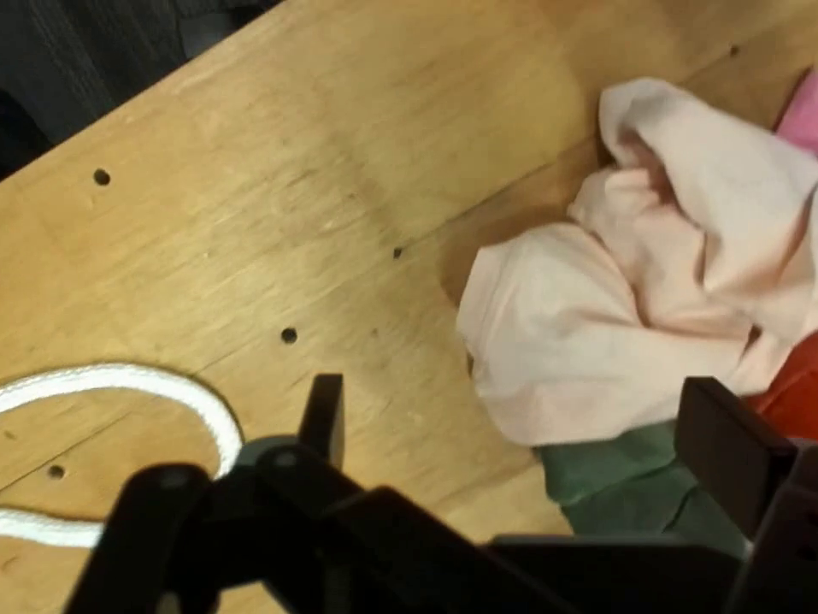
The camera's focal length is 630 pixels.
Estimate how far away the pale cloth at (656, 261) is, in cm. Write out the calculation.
True size ~ 18.8 cm
Edge pixels: (481, 396), (802, 150)
Size in pixels = sqrt((802 - 481)**2 + (396 - 150)**2) = 404 px
Depth = focal length * true size / size in pixels = 630 * 18.8 / 404 = 29.3 cm
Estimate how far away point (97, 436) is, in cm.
37.0
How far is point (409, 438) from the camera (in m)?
0.38
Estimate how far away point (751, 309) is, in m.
0.28
